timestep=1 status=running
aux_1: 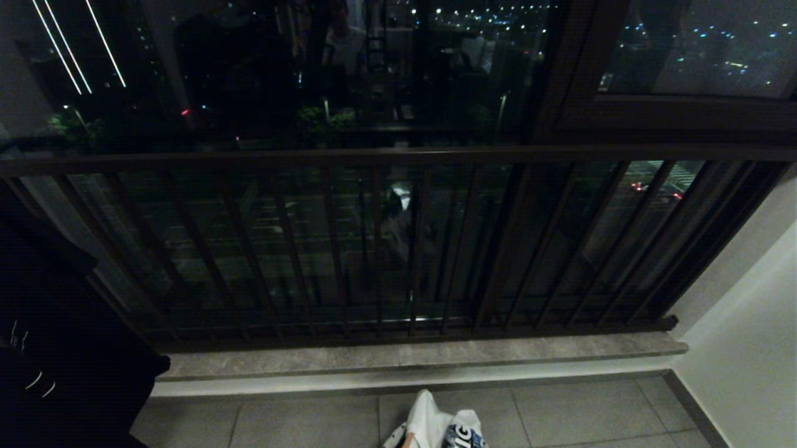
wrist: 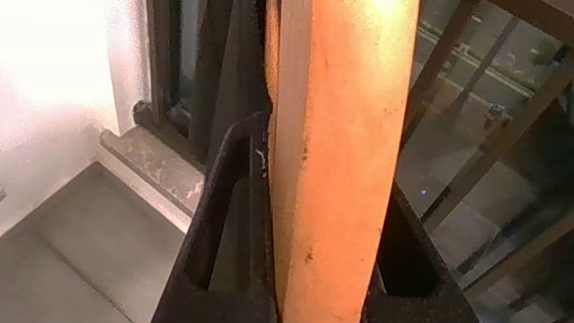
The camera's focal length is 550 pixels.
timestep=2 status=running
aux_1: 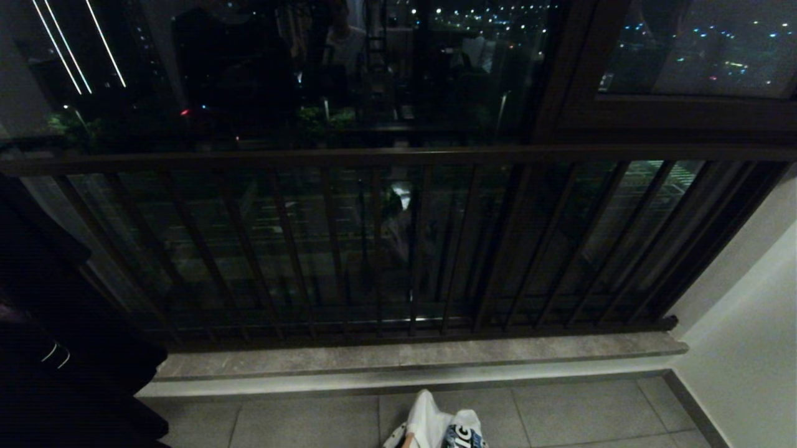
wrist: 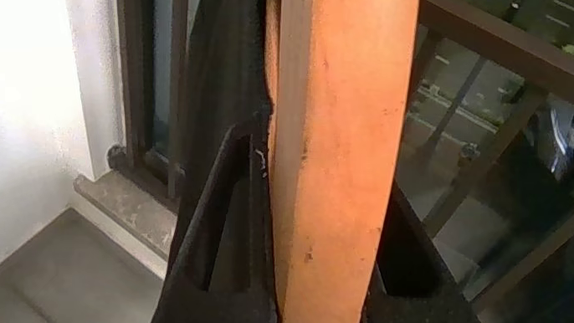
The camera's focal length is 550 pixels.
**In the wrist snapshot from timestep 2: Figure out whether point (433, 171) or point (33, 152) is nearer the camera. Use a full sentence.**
Of the two, point (33, 152) and point (433, 171), the one nearest the camera is point (433, 171).

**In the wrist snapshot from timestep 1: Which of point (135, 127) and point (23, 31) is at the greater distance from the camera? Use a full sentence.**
Checking point (135, 127) against point (23, 31), the farther from the camera turns out to be point (135, 127).

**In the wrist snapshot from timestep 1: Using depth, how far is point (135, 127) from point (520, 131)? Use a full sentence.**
Point (135, 127) and point (520, 131) are 97.1 centimeters apart.

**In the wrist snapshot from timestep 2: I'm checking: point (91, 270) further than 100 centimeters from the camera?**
Yes

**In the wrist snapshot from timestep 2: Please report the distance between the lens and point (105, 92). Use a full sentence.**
From the lens, point (105, 92) is about 120.8 centimeters away.

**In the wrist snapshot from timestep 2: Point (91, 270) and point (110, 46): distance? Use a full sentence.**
Measured in 3D, the distance from point (91, 270) to point (110, 46) is 70.4 centimeters.

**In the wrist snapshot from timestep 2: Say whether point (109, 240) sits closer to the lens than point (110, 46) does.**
No

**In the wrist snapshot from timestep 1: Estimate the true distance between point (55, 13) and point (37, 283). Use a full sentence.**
In the real scene, point (55, 13) and point (37, 283) are separated by 78.0 centimeters, point to point.

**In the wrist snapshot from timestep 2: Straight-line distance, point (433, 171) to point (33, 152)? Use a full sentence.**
The 3D distance between point (433, 171) and point (33, 152) comes to 89.6 centimeters.

